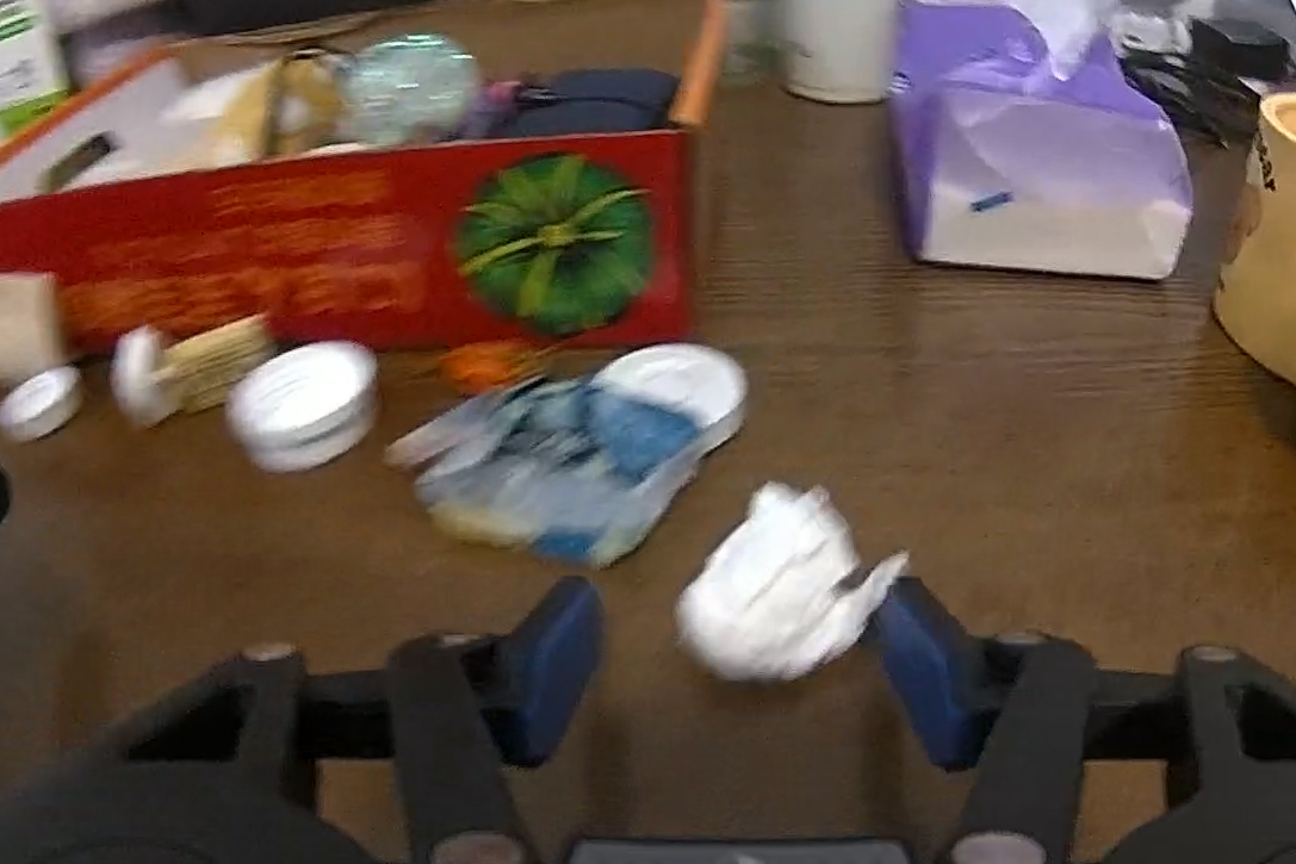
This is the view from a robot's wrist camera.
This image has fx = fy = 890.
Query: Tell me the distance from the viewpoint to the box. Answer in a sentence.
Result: From the viewpoint of this photo, the box is 24.3 centimeters away.
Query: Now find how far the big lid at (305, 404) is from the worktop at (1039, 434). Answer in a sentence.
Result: The worktop and the big lid sit about 20.2 centimeters from each other.
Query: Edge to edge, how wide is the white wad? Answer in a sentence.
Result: The white wad has a width of 3.4 centimeters.
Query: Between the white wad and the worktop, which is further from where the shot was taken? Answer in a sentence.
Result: As for the worktop and the white wad, the farther away is the worktop.
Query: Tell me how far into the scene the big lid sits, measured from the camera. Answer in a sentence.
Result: The camera sees the big lid at a depth of 22.3 centimeters.
